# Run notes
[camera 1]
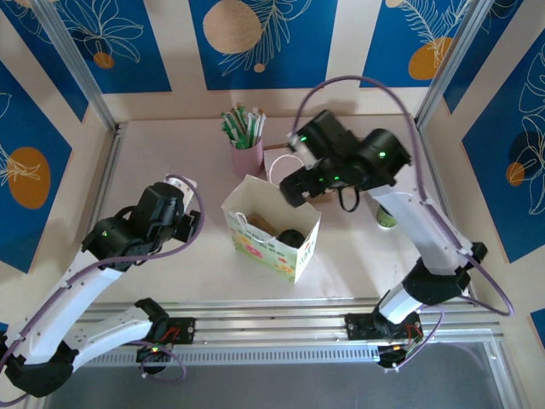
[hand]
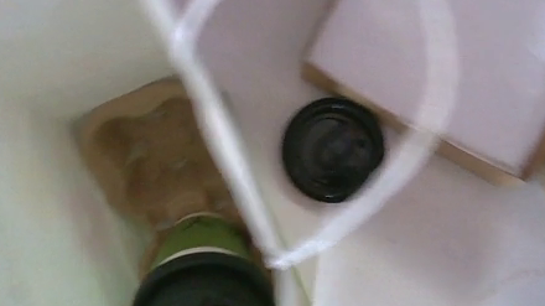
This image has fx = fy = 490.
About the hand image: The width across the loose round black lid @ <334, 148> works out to 8.4 centimetres.
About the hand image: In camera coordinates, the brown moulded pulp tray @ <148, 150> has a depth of 41.2 centimetres.
